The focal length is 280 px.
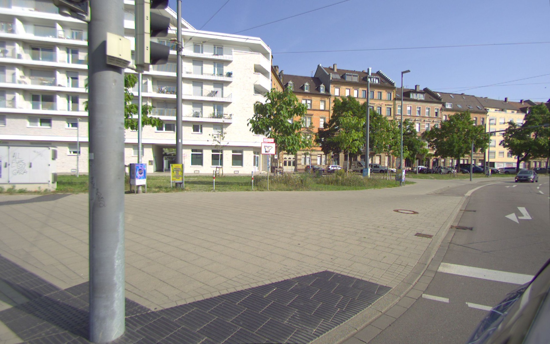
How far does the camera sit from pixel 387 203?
10.9 metres

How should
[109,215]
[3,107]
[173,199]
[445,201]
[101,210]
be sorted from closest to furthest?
[109,215], [101,210], [173,199], [445,201], [3,107]

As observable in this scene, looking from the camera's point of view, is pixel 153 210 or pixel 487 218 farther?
pixel 487 218

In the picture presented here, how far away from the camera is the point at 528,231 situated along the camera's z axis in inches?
273

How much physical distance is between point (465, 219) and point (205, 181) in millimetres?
15259

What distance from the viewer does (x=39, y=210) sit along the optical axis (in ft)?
25.6

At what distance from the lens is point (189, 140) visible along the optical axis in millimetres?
37982

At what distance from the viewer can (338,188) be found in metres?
16.0

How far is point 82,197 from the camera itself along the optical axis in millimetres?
10511

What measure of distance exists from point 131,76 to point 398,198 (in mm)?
12238

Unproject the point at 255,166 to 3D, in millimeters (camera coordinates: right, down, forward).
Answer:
(-2342, -339, 42003)

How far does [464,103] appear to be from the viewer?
2757 inches

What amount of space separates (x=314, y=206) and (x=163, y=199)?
17.9ft

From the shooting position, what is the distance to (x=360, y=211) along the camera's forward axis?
29.0 feet

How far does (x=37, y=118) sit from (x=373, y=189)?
38867mm

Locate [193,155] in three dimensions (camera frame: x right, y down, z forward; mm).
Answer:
(-10701, -1797, 38950)

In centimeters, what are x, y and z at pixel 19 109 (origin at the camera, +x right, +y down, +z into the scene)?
(-2917, -663, 3291)

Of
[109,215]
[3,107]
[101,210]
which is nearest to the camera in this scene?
[109,215]

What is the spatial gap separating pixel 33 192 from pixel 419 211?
14.4 m

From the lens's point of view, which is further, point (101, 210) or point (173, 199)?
point (173, 199)

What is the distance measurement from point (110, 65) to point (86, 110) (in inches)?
548

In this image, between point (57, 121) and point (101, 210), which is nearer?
point (101, 210)

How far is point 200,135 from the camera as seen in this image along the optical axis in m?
38.4
